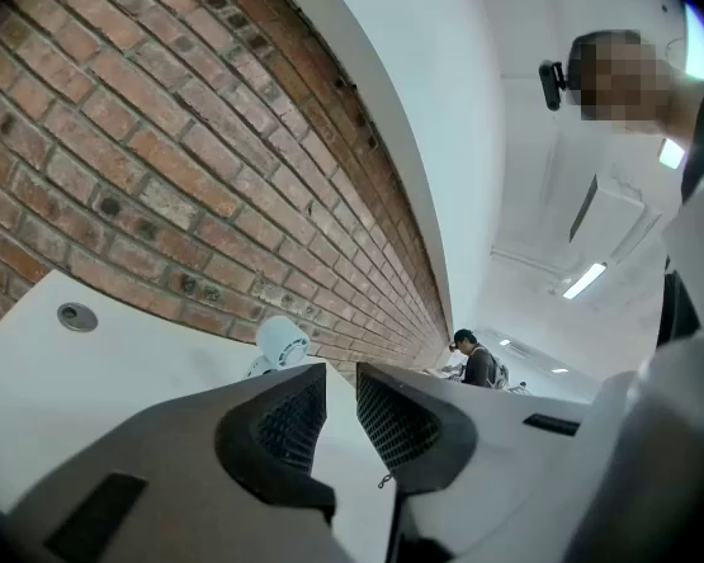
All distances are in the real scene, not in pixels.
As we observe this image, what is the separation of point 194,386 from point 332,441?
0.937 ft

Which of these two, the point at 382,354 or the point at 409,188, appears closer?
the point at 409,188

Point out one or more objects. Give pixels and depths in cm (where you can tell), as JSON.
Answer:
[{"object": "fan", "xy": [280, 342], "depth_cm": 26.3}, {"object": "disc", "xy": [78, 316]}]

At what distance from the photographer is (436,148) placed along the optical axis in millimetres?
494

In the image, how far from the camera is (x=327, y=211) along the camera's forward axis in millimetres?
493

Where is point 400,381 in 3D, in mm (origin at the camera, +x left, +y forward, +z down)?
(-23, 85, 47)

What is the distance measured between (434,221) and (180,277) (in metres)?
0.80

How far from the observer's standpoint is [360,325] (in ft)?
2.78

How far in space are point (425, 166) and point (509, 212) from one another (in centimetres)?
264.5

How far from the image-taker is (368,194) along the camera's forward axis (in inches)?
22.74

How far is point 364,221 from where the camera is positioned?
0.61 metres

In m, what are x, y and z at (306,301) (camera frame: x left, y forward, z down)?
(0.135, 0.559, 0.059)

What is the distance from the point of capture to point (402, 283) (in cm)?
99.1

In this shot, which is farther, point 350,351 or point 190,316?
point 350,351

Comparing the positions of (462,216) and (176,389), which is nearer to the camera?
(176,389)

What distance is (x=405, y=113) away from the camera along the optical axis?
13.81 inches

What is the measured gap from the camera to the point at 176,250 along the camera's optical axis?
274mm

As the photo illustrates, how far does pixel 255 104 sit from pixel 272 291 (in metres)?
0.42
